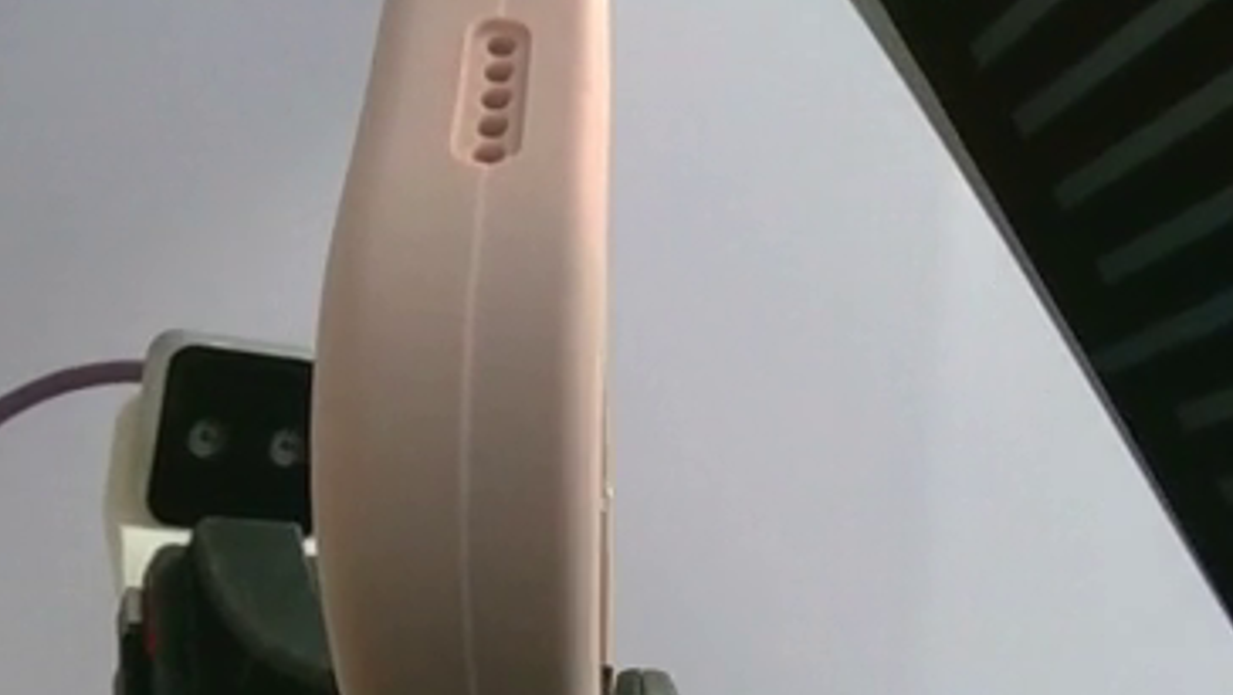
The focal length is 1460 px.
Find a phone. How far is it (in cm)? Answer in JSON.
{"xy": [465, 293], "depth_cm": 7.0}
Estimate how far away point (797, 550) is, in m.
0.924
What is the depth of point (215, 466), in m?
0.318
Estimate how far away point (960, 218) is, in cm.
100.1
